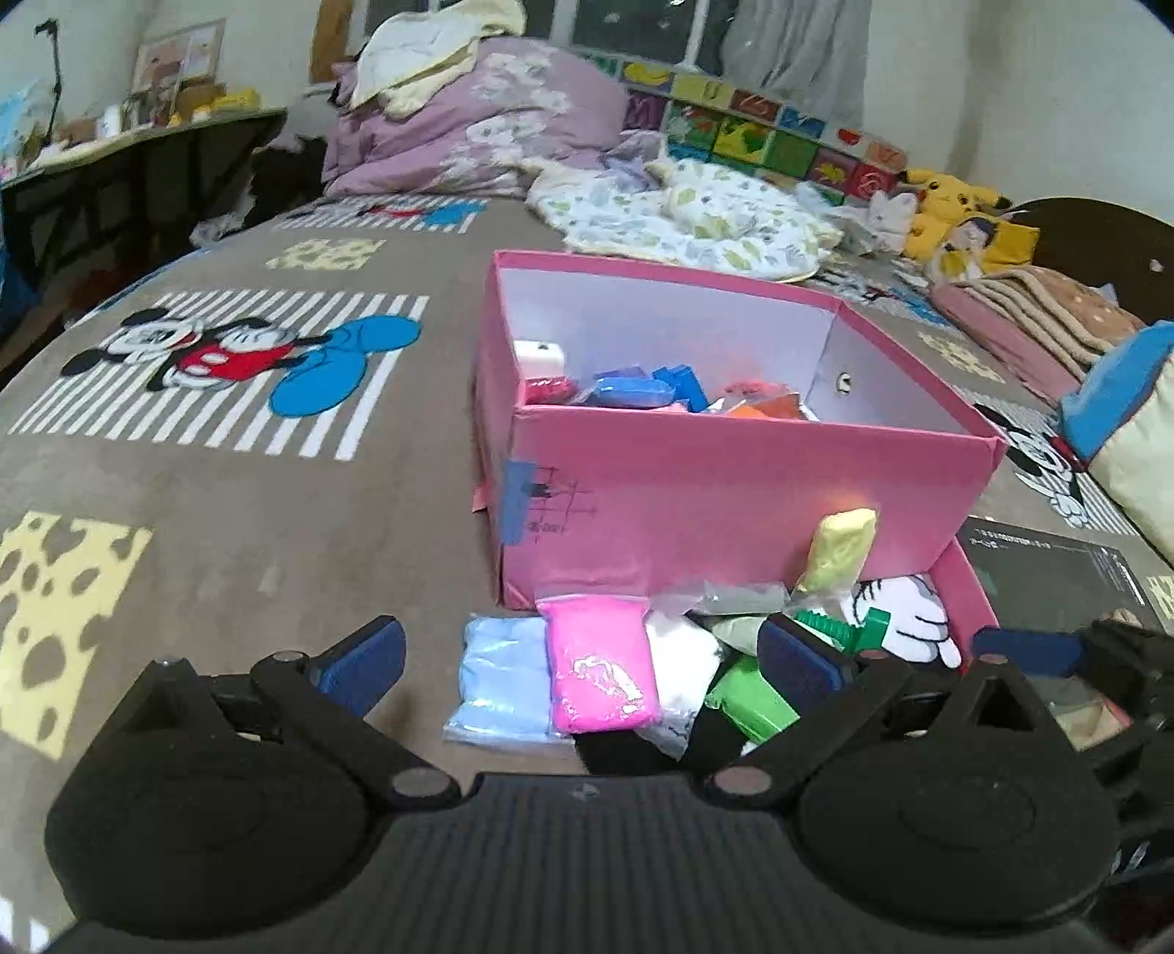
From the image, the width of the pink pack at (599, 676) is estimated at 42 millimetres.
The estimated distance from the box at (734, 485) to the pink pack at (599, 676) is 96 millimetres.
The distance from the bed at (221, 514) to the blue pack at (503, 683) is 189 millimetres.
